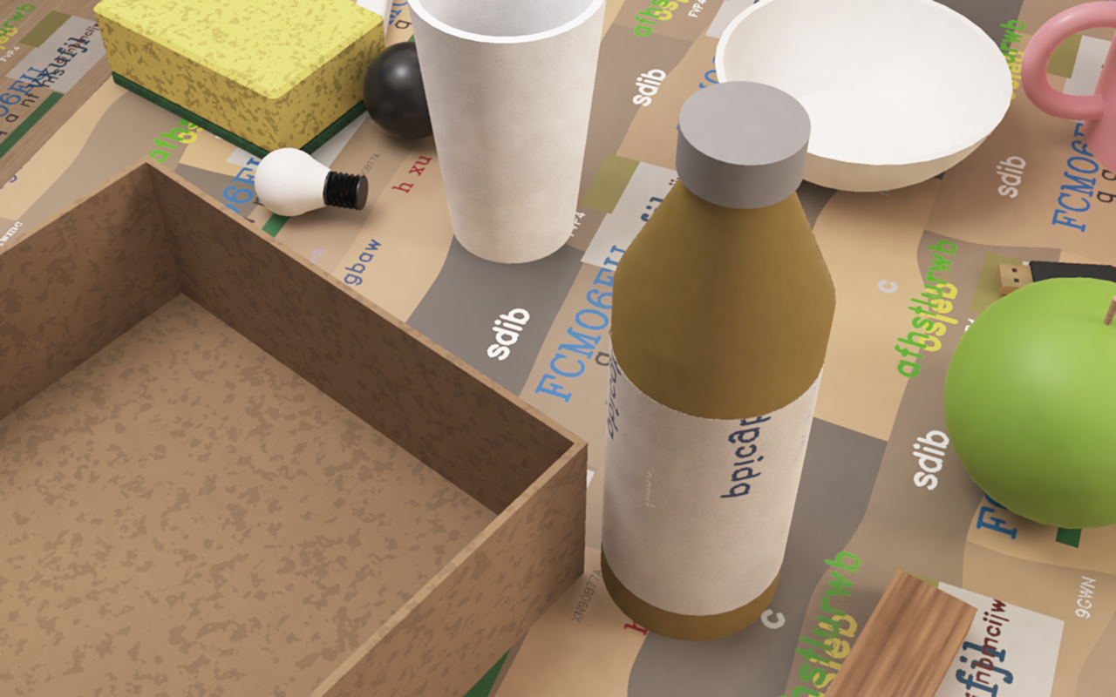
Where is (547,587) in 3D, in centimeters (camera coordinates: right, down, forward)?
(-0.3, 7.3, 44.3)

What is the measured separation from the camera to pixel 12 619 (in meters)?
0.45

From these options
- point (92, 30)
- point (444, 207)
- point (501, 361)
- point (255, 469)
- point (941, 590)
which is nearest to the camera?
point (941, 590)

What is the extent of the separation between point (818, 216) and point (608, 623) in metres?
0.20

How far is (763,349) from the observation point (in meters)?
0.35

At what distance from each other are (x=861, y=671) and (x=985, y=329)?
0.369 feet

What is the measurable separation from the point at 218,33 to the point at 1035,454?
35.5 centimetres

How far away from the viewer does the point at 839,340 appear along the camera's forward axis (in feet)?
1.73

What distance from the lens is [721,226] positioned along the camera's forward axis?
33.7cm

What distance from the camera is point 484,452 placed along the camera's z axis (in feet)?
1.48

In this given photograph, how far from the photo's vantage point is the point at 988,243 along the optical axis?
0.56 meters

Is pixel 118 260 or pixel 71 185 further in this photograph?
pixel 71 185

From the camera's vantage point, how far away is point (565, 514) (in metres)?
0.42

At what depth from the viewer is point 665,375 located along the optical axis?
0.36 m

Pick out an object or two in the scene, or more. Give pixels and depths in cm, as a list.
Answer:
- sponge (247, 64): 57.2 cm
- bowl (874, 84): 61.7 cm

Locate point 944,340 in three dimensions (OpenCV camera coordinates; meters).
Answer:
(0.141, -0.003, 0.529)

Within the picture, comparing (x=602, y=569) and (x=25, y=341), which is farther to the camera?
(x=25, y=341)
